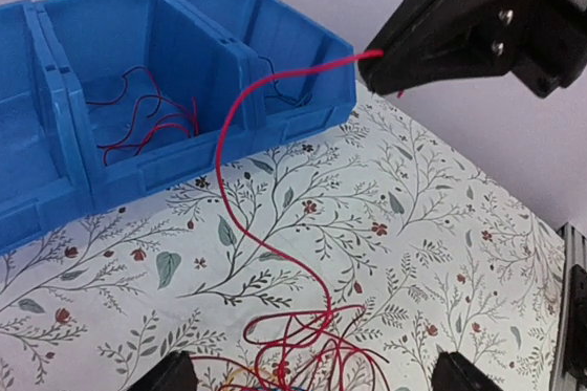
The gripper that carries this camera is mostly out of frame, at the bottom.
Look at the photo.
**How far should the end effector advance along its axis to be level with the blue bin seen at (34, 176)? Tell me briefly.**
6.7 in from the fingertips.

**Please report the left/right offset of the blue bin seen at (34, 176) from the gripper. Tell me briefly.**
For the blue bin seen at (34, 176): 9.8 in left.

